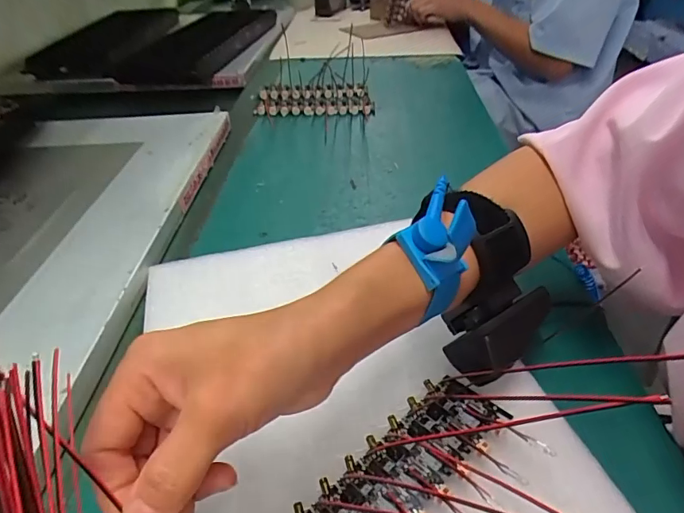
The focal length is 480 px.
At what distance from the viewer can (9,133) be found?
0.533 meters

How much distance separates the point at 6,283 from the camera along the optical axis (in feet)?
1.223

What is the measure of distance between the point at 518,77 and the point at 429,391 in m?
0.933

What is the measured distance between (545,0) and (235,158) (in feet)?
2.566

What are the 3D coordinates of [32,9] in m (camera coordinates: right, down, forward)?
(-0.620, -0.493, 0.952)

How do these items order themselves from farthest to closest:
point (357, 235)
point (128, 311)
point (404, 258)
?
point (357, 235)
point (128, 311)
point (404, 258)

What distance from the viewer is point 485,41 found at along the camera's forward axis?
117.7 cm

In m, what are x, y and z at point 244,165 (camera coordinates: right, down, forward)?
(-0.108, -0.101, 0.526)

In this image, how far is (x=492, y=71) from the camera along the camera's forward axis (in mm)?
1138

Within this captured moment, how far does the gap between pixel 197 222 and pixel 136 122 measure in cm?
26.7

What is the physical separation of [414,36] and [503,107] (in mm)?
260

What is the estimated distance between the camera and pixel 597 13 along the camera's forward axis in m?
0.928

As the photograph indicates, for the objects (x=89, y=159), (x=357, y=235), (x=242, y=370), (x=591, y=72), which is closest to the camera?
(x=242, y=370)

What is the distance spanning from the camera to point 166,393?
17.2 cm

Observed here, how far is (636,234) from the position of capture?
0.247 metres

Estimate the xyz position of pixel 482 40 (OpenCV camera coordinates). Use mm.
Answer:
(346, -532, 1171)

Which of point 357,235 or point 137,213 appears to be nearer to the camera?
point 357,235

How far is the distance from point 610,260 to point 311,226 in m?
0.243

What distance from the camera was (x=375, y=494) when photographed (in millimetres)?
217

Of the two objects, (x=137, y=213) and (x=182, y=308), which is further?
(x=137, y=213)

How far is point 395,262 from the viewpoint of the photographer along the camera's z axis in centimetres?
21.9

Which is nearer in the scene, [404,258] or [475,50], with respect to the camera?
[404,258]

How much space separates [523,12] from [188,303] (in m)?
1.047
